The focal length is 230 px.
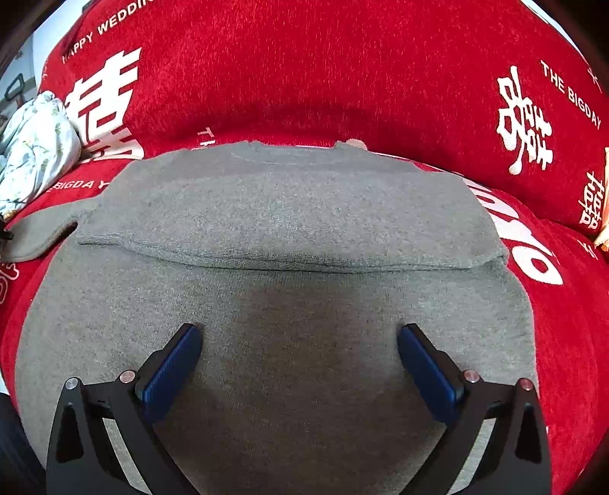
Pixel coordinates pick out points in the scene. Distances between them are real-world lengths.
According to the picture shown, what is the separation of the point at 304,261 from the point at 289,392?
0.072m

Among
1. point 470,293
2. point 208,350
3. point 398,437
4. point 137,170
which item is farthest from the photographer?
point 137,170

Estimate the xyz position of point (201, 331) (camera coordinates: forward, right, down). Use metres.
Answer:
(0.109, -0.050, 0.036)

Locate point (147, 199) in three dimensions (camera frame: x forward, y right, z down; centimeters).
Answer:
(19.3, -15.0, -6.0)

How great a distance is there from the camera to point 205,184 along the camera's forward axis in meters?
0.204

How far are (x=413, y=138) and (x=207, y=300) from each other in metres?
0.335

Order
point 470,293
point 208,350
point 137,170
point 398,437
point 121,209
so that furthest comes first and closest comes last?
point 137,170
point 121,209
point 470,293
point 208,350
point 398,437

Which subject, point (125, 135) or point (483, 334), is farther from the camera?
point (125, 135)

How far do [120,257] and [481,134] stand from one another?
1.521 feet

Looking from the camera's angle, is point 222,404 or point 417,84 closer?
point 222,404

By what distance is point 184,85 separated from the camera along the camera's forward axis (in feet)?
0.860

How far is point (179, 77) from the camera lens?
25.7cm

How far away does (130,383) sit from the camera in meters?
0.058

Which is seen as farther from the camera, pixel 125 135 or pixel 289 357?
pixel 125 135

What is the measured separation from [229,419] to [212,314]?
0.181 feet

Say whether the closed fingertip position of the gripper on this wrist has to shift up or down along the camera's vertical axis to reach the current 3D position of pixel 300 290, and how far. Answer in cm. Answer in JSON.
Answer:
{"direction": "up", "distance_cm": 2.0}

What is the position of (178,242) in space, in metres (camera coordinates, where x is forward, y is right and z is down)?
(0.144, -0.081, -0.012)

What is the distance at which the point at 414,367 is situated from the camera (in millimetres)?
86

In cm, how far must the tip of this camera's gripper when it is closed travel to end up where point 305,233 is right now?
6.0

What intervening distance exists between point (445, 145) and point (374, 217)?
23.7 cm

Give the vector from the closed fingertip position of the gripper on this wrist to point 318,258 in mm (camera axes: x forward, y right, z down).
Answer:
(7, 10, -38)

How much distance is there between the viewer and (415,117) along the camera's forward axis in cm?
25.0

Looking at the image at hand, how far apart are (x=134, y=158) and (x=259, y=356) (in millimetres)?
513

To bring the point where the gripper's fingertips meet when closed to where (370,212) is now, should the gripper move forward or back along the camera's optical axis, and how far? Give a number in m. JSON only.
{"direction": "forward", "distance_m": 0.044}

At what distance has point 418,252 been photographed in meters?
0.137

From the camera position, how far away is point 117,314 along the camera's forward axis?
110mm

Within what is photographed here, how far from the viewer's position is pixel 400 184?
0.209 m
